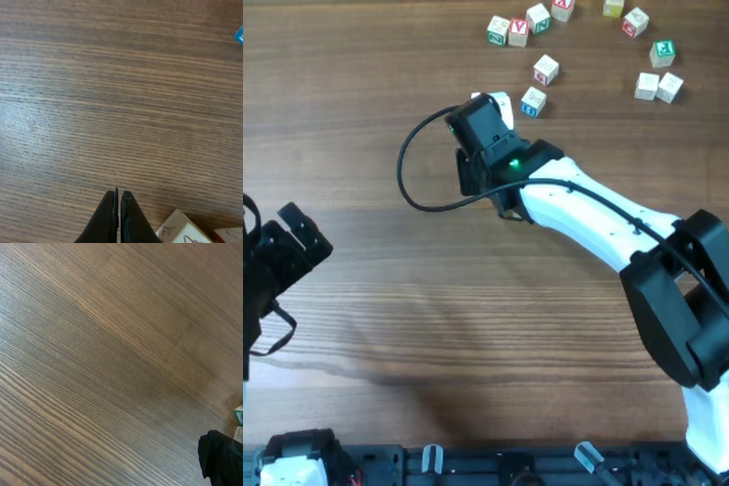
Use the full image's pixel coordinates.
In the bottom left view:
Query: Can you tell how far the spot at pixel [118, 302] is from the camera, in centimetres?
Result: About 32.7 cm.
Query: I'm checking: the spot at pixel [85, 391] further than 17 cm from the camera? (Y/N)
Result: Y
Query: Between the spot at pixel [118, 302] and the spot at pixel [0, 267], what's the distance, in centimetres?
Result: That's roughly 16.6 cm.
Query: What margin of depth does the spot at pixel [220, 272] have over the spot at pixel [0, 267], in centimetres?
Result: Approximately 14.2 cm.
